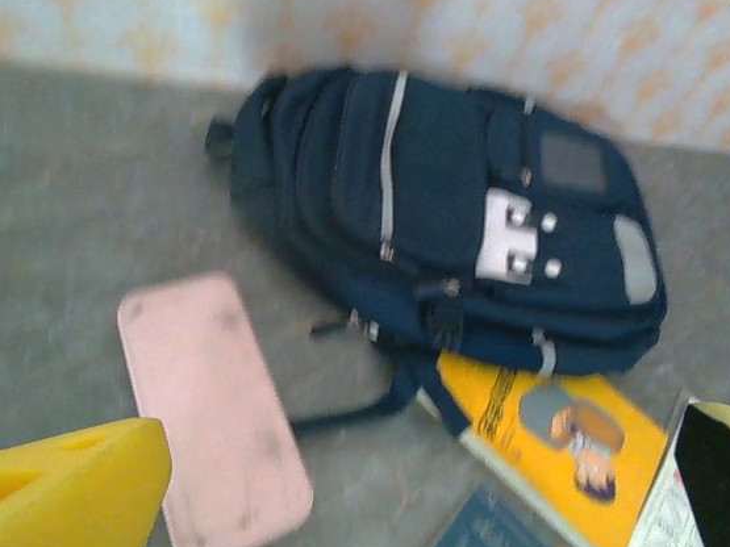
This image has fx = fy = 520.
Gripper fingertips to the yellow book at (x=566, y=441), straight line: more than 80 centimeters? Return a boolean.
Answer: false
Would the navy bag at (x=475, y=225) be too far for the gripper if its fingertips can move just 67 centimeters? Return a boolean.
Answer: false
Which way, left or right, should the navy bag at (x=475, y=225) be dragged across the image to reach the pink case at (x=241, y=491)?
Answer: left
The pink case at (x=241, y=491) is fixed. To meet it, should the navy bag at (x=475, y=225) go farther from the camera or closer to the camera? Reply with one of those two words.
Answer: closer
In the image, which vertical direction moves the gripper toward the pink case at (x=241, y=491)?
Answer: down
